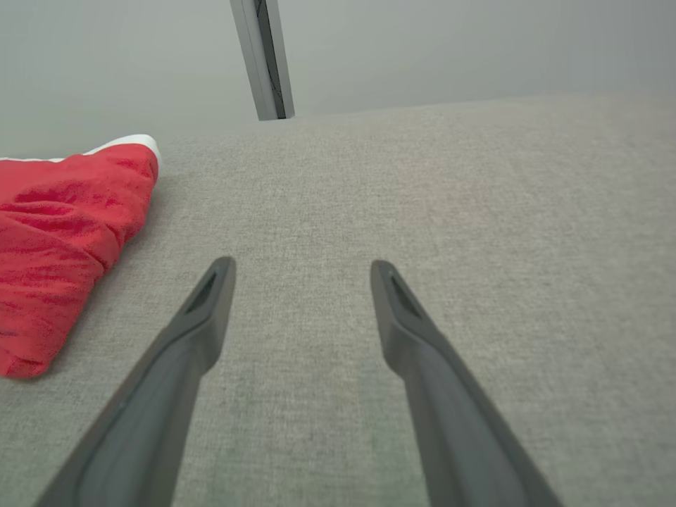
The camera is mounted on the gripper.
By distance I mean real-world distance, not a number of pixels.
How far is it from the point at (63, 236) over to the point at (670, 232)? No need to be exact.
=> 0.31 m
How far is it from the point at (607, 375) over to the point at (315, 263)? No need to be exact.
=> 0.13 m
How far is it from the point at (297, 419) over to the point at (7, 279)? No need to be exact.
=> 0.14 m
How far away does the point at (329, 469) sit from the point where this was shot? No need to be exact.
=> 0.12 m
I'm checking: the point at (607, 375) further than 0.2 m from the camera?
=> No
